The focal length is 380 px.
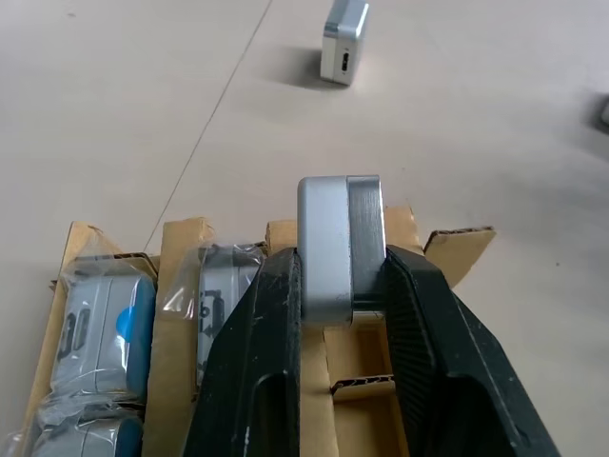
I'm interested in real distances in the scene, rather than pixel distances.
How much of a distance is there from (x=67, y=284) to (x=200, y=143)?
0.12m

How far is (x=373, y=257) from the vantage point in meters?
0.09

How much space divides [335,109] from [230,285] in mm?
160

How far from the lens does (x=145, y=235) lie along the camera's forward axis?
0.20m

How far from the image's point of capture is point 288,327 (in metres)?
0.07

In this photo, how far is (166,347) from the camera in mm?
126

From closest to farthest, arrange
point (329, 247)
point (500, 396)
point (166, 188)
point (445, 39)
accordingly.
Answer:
point (500, 396)
point (329, 247)
point (166, 188)
point (445, 39)

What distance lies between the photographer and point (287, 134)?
236 millimetres

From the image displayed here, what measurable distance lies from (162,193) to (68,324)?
0.10 metres

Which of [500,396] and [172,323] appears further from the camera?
[172,323]

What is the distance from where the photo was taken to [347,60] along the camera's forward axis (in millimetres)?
239

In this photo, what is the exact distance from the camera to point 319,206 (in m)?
0.10

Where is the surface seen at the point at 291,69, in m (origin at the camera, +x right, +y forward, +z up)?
(-0.009, 0.268, 0.116)

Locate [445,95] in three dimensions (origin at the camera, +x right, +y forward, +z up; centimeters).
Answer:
(9.6, 25.4, 9.2)

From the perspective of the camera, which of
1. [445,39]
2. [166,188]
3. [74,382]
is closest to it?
[74,382]

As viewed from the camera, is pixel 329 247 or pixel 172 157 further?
pixel 172 157

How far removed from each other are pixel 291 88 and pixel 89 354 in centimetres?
20.4

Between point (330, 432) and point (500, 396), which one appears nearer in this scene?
point (500, 396)

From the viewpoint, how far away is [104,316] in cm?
12.6

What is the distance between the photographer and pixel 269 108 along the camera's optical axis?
248 mm

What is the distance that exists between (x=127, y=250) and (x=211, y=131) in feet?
0.30

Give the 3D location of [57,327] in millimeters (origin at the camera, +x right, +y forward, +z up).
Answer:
(-85, 128, -33)
